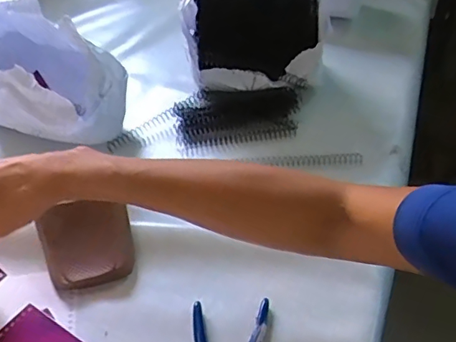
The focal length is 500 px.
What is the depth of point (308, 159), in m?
0.60
